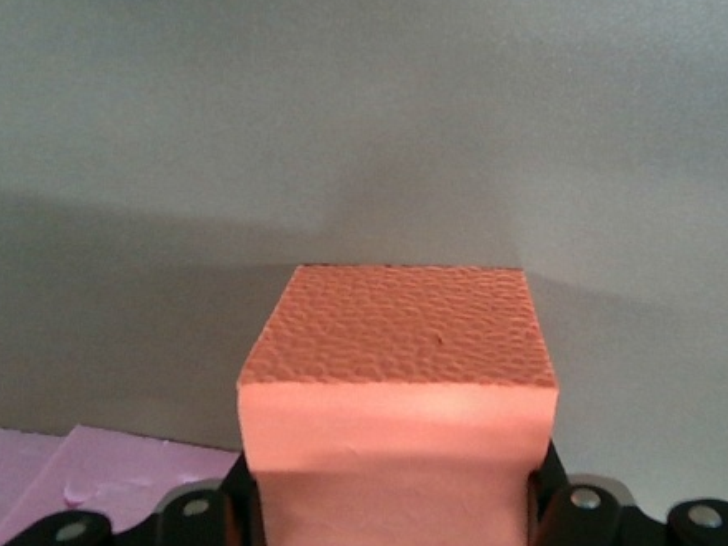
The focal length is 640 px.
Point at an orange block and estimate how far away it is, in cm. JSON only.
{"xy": [399, 389], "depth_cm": 11.7}
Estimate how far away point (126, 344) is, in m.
0.181
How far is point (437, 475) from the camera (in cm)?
12.3
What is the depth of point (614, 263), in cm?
17.1
